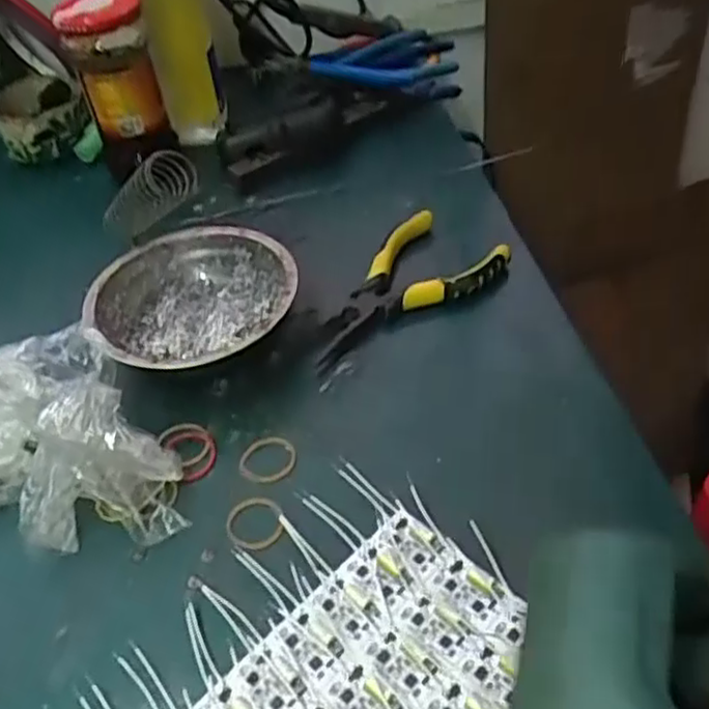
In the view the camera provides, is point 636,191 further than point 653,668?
Yes

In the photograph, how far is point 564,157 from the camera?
2.920ft

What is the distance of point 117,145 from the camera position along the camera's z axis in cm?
56.5

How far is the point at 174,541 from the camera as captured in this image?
364mm

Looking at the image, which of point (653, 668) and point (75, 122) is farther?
point (75, 122)

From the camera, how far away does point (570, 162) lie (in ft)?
2.960

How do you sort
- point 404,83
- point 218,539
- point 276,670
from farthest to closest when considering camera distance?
point 404,83
point 218,539
point 276,670

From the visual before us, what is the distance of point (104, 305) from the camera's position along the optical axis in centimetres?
44.5

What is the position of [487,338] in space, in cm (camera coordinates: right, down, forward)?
(8.1, -1.0, 44.4)

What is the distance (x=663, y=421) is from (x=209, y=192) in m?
0.864

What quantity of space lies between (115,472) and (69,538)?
3.9 centimetres

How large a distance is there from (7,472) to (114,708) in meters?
0.147

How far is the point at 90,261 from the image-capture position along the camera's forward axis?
0.785 metres

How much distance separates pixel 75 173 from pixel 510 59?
0.382 meters

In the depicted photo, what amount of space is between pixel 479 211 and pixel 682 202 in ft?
1.331

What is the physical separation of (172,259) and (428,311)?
0.171 metres

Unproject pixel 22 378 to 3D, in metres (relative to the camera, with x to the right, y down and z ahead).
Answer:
(-0.184, 0.013, 0.402)

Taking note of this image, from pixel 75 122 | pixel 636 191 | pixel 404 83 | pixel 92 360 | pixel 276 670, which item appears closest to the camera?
pixel 276 670

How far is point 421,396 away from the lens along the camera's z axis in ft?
1.345

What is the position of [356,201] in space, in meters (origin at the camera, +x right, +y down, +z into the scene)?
(0.001, -0.111, 0.525)

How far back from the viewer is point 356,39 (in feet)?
1.920

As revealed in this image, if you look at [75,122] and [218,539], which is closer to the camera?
[218,539]

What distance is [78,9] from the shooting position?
0.502 meters
